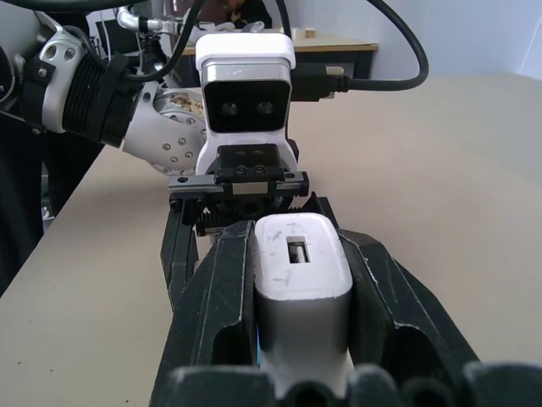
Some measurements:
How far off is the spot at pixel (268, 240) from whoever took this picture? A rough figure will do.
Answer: 9 cm
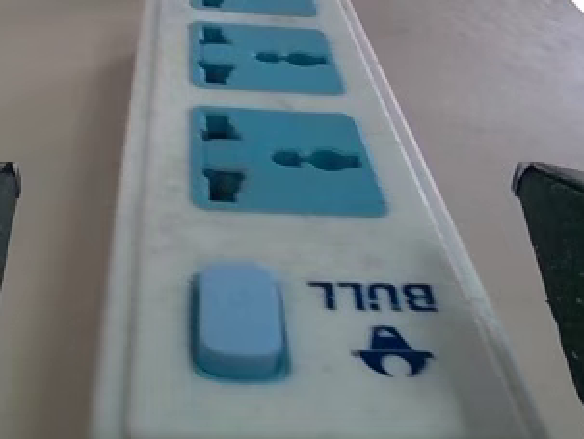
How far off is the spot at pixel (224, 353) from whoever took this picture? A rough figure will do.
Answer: 9 cm
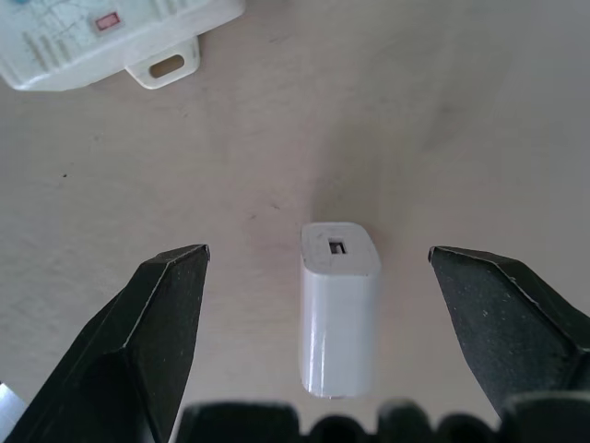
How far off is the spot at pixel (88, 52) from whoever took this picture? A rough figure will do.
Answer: 7 cm
